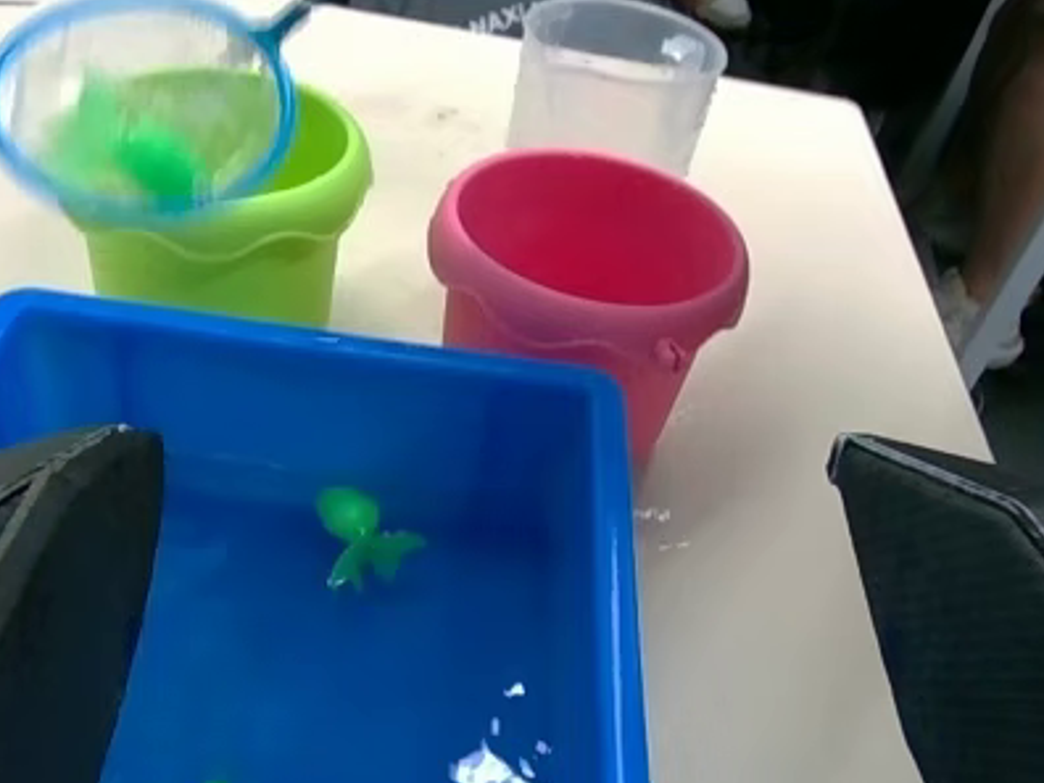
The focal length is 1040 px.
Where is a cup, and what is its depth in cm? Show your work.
Location: (618, 77)
Edge pixels: (520, 64), (710, 96)
Apparent size = sqrt((710 - 520)^2 + (96 - 64)^2) = 193 px
Actual size: about 7.9 cm
Depth = focal length * actual size / apparent size = 1040 * 7.9 / 193 = 42.6 cm
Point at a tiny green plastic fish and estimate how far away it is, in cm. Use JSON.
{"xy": [349, 512], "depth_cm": 32.1}
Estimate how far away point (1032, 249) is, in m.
1.151
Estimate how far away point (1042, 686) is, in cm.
6.7
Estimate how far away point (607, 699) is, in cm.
22.7
